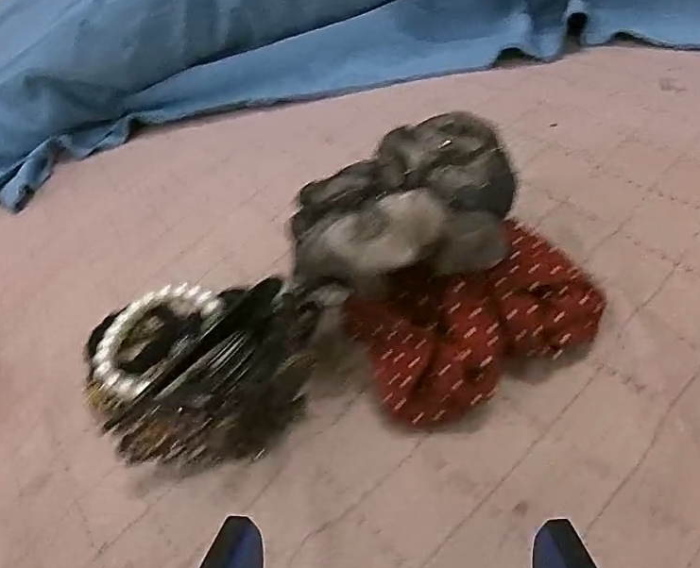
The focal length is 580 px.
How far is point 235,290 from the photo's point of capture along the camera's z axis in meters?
0.28

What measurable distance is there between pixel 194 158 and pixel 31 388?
220 millimetres

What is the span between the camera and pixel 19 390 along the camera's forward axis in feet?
1.01

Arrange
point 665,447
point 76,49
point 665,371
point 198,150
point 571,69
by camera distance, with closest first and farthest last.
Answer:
point 665,447 < point 665,371 < point 571,69 < point 198,150 < point 76,49

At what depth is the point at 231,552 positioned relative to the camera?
97mm

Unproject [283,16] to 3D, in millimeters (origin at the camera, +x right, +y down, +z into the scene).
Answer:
(-61, -237, 471)

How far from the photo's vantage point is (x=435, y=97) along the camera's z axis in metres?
0.39

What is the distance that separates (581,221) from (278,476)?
6.92 inches

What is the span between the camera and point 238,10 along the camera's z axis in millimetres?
471

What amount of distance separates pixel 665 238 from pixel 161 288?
0.875 ft

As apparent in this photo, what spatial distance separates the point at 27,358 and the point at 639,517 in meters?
0.35

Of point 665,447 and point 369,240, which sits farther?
point 369,240

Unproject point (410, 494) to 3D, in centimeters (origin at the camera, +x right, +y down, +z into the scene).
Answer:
(2.0, 7.1, 18.6)

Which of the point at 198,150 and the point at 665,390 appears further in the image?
the point at 198,150

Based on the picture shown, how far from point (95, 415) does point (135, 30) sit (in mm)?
389

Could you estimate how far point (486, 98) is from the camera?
1.199ft

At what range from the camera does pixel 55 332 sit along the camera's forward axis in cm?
33.6

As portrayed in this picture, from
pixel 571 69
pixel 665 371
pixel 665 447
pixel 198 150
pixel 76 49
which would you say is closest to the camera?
pixel 665 447

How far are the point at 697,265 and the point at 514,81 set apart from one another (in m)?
0.21

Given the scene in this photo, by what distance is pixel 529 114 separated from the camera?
1.099 feet

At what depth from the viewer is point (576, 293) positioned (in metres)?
0.20

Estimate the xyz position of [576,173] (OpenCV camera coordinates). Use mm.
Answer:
(115, -60, 280)
